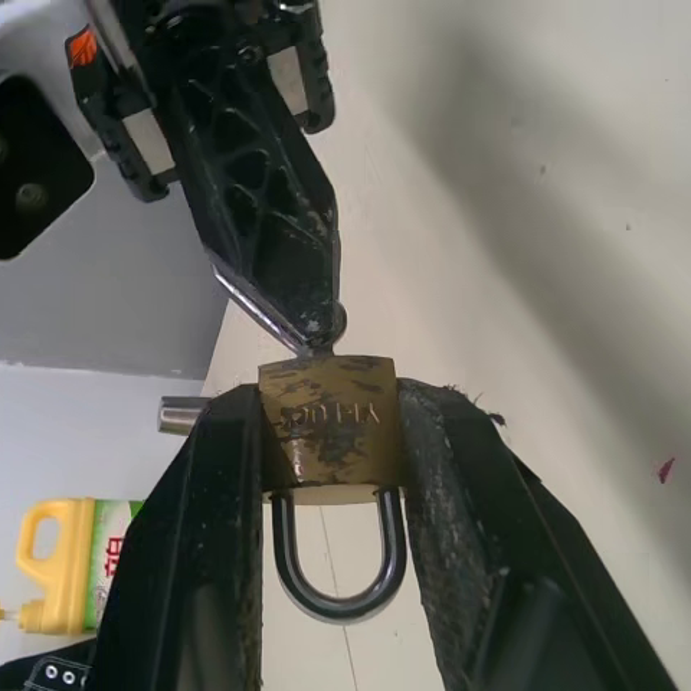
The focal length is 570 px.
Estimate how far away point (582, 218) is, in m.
0.17
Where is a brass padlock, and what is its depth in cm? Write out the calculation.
Location: (336, 452)
Endpoints: (330, 354), (339, 622)
Span in pixels = sqrt((339 - 330)**2 + (622 - 354)**2) = 268 px
Actual span ~ 4.3 cm
Depth = focal length * actual span / span in pixels = 570 * 4.3 / 268 = 9.1 cm
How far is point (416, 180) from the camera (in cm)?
27.0
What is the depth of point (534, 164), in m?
0.19
